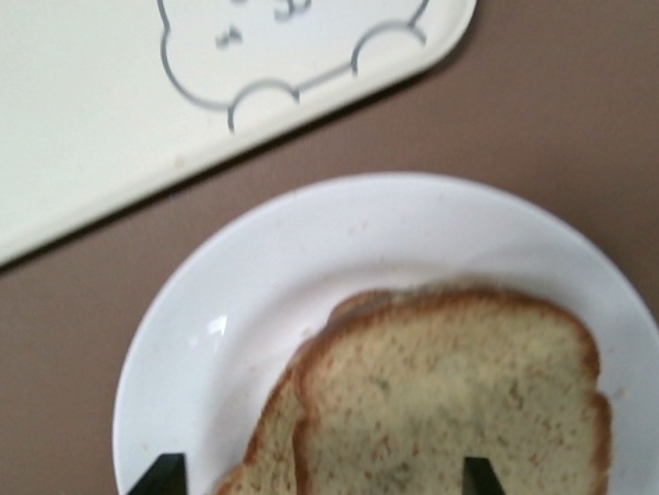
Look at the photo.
- Is pixel <355, 183> more in the foreground than pixel <233, 190>?
- yes
- Along the viewing direction, how far away is pixel <399, 465> in mm? Answer in a sentence.
- Looking through the camera, pixel <399, 465> is about 180 millimetres away.
- For this image, determine the depth of pixel <495, 63>. Use mm. Answer in a sentence.
- The camera is separated from pixel <495, 63> by 221 millimetres.
- How far off is pixel <512, 225> from whoever took this picture in mm? Answer in a sentence.
- The distance between the camera and pixel <512, 225> comes out to 198 millimetres.
